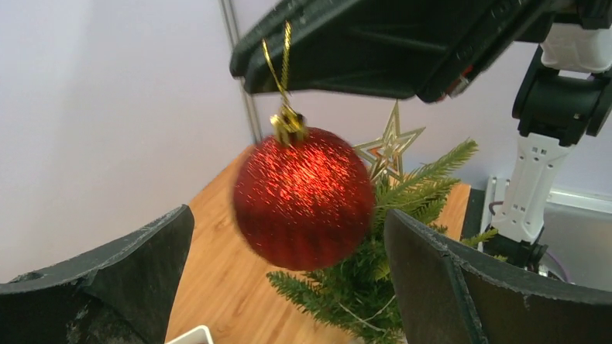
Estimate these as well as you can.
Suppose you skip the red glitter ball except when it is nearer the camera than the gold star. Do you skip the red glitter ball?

no

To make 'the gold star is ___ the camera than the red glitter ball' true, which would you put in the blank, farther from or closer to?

farther from

